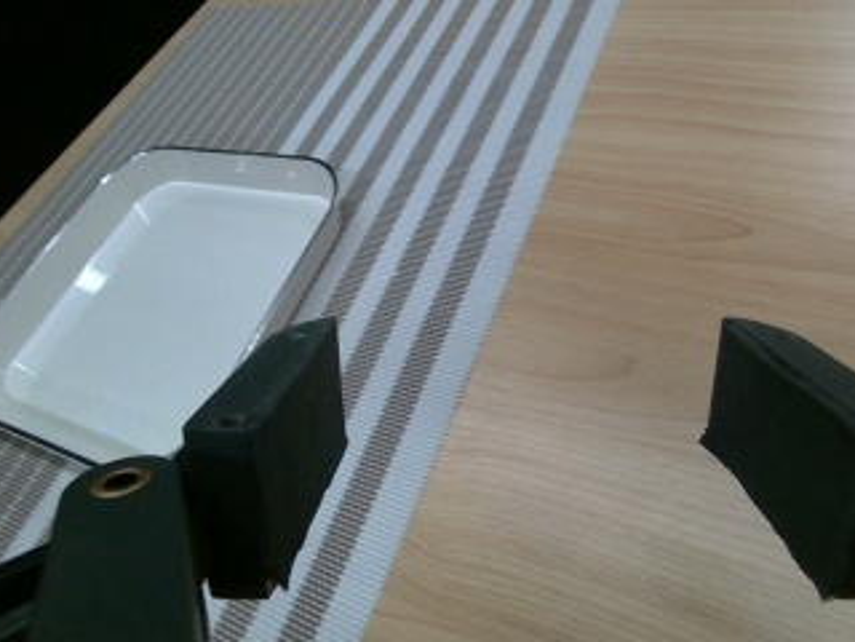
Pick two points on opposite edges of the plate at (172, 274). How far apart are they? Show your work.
Real size ≈ 16.1 cm
Edge pixels: (34, 439), (275, 156)
Size in pixels = √((275 - 34)² + (439 - 156)²) = 372 px
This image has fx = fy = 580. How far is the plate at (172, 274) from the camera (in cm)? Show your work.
Distance = focal length · real size / size in pixels = 580 · 16.1 / 372 = 25.1 cm
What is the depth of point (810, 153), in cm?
21.4
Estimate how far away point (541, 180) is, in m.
0.243
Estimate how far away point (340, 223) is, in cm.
26.2
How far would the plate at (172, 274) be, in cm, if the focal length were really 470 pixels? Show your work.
Distance = focal length · real size / size in pixels = 470 · 16.1 / 372 = 20.3 cm
